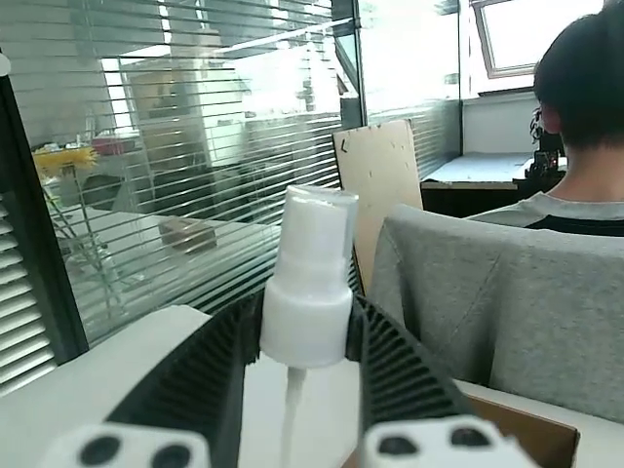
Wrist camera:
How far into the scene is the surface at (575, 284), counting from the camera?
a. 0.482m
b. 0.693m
a.
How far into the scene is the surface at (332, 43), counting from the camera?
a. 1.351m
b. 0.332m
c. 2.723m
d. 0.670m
a.
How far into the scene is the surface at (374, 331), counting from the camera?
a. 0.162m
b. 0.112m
b.
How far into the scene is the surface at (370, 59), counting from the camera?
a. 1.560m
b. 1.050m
a.
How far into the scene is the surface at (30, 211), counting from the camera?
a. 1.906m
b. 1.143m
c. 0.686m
c.
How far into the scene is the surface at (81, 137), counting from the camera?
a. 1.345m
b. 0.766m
b.
